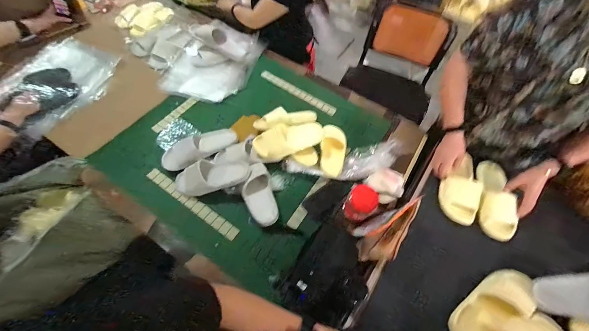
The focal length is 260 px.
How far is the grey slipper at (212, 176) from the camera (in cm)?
90.1
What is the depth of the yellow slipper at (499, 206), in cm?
84.5
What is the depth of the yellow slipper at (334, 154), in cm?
100.9
